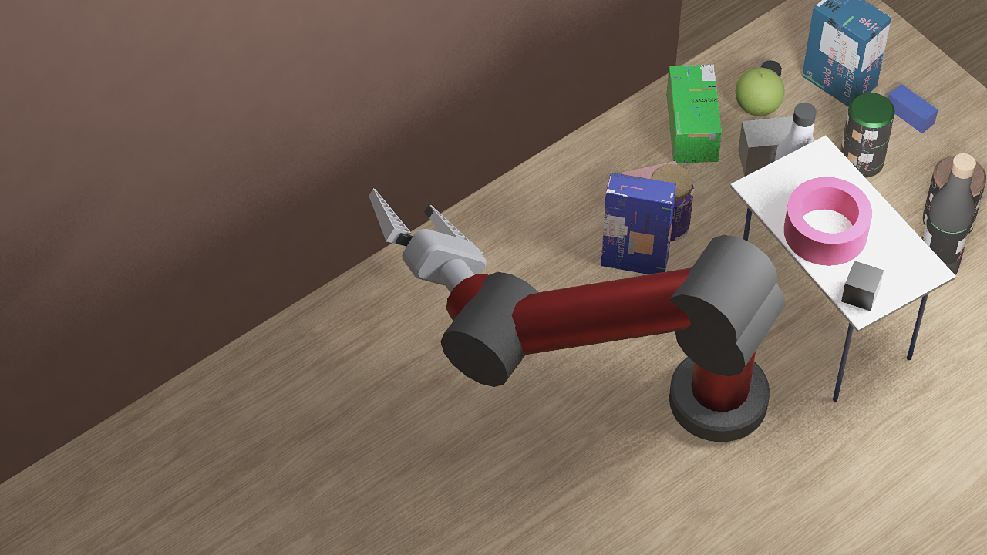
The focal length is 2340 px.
the block at (x=913, y=109) or the spot at (x=453, y=200) in front - The block at (x=913, y=109).
the box at (x=846, y=48) depth from viewpoint - 11.2 feet.
the spot at (x=522, y=330) depth (from camera) - 9.9 feet.
